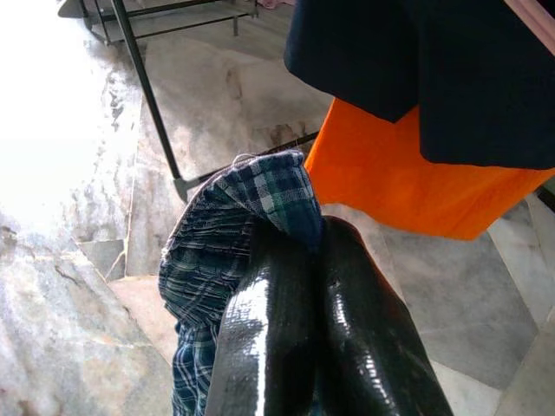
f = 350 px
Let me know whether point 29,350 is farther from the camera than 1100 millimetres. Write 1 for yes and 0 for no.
0
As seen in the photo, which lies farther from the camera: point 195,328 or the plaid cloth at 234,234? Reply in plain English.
Out of point 195,328 and the plaid cloth at 234,234, the one further from the camera is point 195,328.
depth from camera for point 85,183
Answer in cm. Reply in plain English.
The distance between the lens and point 85,183 is 85.3 centimetres.
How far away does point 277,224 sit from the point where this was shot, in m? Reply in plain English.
In this image, the depth of point 277,224 is roughly 0.077 metres.
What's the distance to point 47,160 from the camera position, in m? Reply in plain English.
The z-distance from the camera to point 47,160 is 0.874 metres.
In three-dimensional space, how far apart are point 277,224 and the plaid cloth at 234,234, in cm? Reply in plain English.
As the crow flies, point 277,224 to the plaid cloth at 234,234 is 2.5 centimetres.
